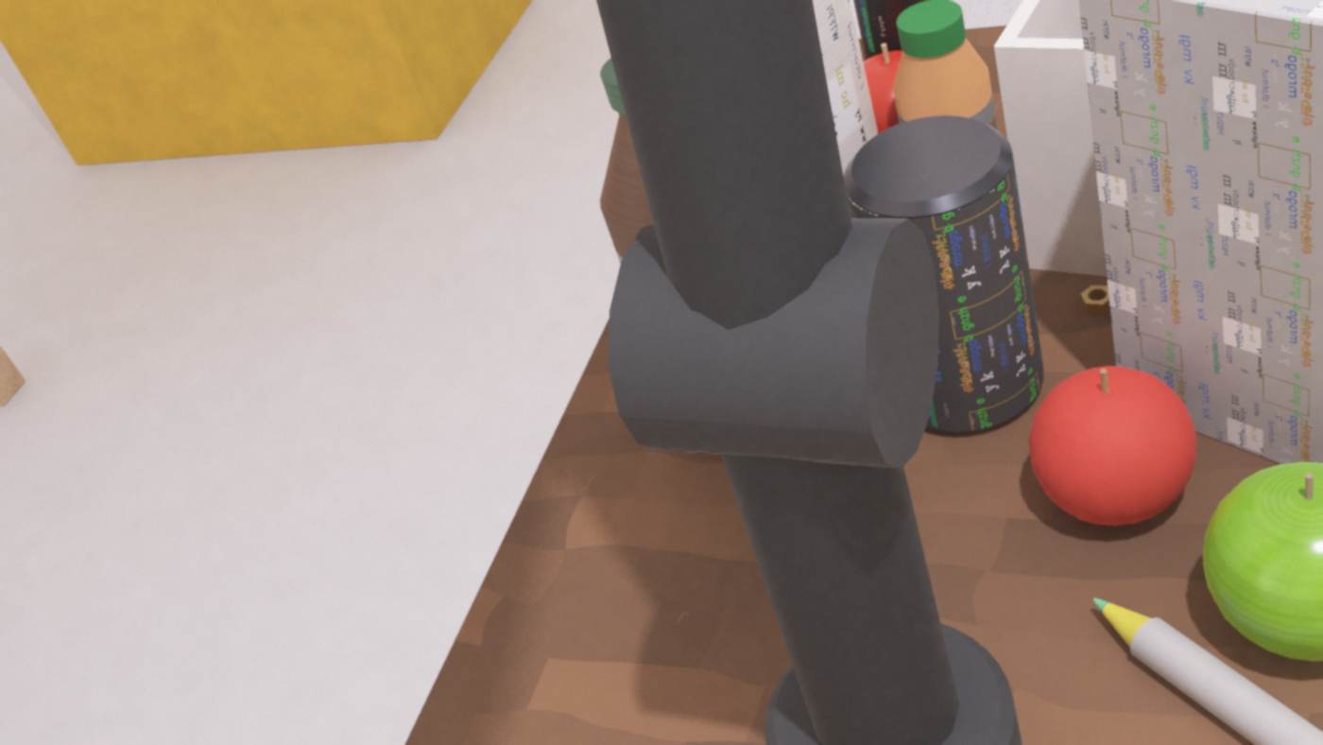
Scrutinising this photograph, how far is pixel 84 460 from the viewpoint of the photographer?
1.93 meters

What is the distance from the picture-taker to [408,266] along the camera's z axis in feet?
6.80

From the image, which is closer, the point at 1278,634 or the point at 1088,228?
the point at 1278,634

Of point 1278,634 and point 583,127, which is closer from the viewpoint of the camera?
point 1278,634

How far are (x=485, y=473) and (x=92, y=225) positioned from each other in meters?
1.09

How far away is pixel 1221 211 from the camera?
0.52 meters

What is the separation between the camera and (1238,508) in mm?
497

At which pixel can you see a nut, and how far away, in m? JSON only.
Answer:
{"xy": [1096, 300], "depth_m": 0.676}

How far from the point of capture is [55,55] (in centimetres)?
244.0

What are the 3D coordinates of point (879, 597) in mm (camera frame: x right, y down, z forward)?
(63, 65, 431)

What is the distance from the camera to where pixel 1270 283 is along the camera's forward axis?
20.63 inches

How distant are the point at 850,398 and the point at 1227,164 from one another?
0.22 metres

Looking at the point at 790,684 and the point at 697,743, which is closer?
the point at 790,684

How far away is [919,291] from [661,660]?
0.807 ft

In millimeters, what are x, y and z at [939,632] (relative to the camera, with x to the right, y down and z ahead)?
(87, 81, 467)

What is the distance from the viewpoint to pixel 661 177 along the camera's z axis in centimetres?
35.4

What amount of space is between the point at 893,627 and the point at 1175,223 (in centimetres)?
20.0

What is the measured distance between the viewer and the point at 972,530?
59.4 cm
